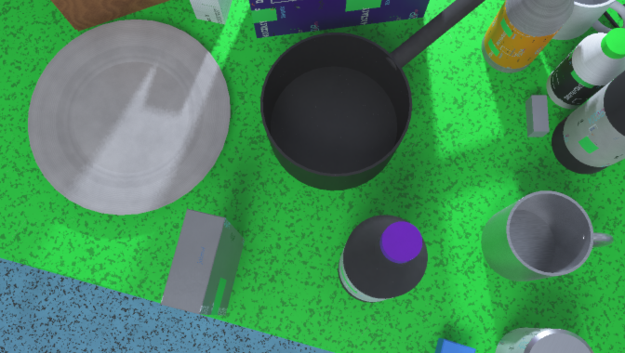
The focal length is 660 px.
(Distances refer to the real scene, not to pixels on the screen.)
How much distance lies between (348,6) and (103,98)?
13.07 inches

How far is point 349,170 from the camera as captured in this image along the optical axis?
0.811 meters

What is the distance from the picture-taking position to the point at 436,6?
2.826 ft

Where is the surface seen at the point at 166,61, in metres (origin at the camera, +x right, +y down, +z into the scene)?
(-0.190, -0.149, 0.839)

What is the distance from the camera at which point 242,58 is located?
848 millimetres

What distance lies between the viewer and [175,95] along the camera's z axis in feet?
2.733

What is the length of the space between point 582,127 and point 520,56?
0.118 metres

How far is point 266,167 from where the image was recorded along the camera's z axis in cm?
81.7

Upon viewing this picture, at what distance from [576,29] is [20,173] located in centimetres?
71.7

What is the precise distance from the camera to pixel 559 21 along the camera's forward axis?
71.2 centimetres

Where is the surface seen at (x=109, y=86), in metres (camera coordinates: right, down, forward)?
(-0.263, -0.116, 0.836)

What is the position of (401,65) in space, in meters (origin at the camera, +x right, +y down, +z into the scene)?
(0.101, -0.127, 0.749)

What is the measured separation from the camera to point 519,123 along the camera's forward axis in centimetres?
82.8

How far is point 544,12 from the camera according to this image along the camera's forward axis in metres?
0.700

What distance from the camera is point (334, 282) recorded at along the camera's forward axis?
78.6 centimetres
